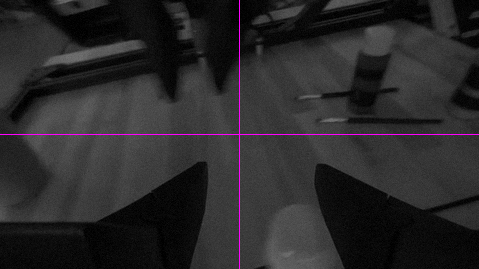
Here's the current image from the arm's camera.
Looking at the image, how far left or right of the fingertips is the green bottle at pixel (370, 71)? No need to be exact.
right by 130 mm

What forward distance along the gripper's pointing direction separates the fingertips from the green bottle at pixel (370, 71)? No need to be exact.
about 173 mm

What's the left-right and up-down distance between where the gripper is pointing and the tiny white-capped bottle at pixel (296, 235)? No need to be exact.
right by 15 mm / down by 25 mm

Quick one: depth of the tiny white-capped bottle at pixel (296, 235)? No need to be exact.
about 110 mm

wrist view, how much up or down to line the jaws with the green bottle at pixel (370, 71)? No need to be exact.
up by 33 mm

